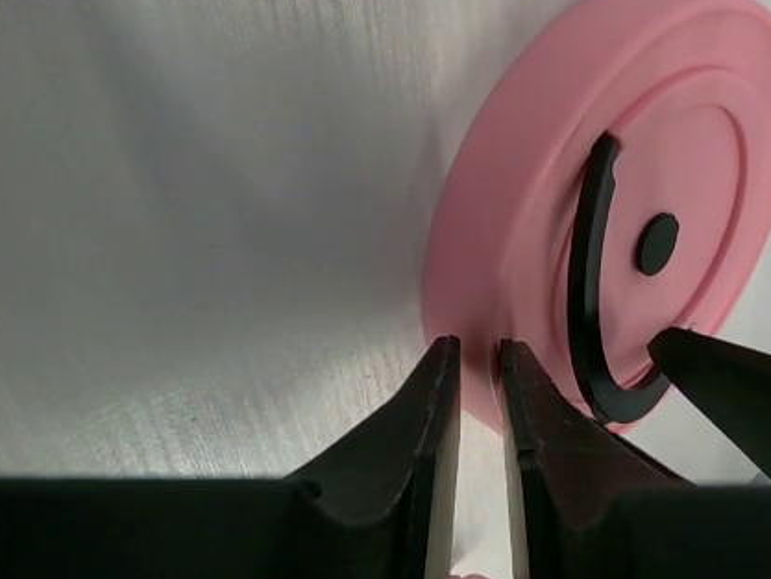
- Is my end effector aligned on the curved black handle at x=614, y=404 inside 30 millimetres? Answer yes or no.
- No.
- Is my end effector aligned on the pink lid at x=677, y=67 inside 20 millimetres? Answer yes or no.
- No.
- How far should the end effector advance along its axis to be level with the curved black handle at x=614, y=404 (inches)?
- 0.3 inches.
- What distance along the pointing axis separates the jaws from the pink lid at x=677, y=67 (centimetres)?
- 4.8 centimetres.
